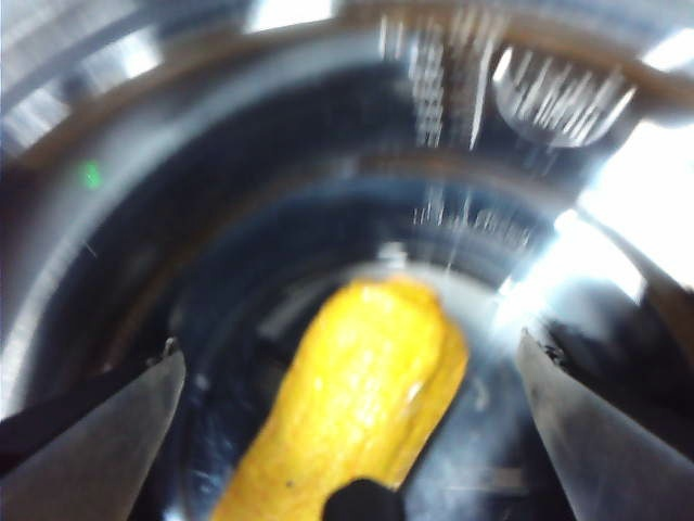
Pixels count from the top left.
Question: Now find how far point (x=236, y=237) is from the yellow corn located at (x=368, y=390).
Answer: 7.3 cm.

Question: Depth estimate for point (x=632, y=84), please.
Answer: 10.9 cm.

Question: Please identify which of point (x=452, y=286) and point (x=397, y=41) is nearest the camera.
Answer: Point (x=397, y=41).

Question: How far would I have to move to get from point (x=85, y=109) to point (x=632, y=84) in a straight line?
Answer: 12.9 cm.

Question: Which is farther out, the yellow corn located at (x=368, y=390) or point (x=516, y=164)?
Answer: Point (x=516, y=164).

